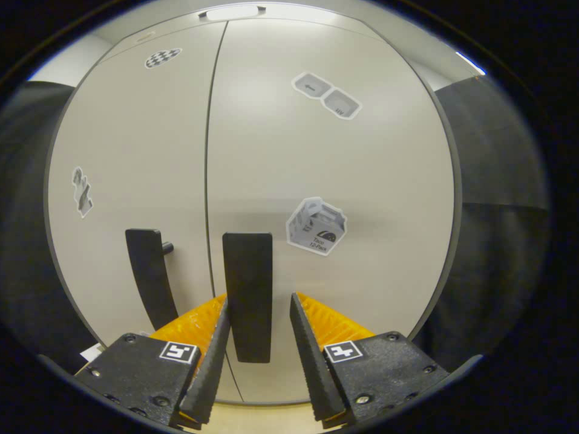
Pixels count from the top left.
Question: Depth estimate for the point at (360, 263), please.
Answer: 15.9 cm

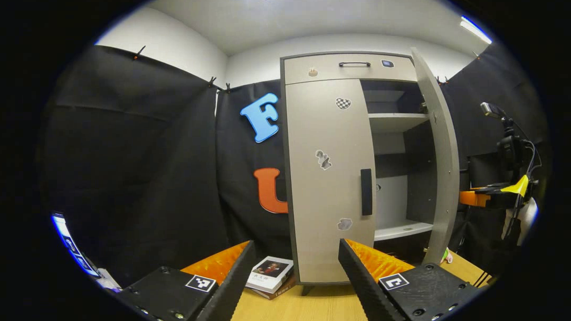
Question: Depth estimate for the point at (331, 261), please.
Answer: 35.6 cm

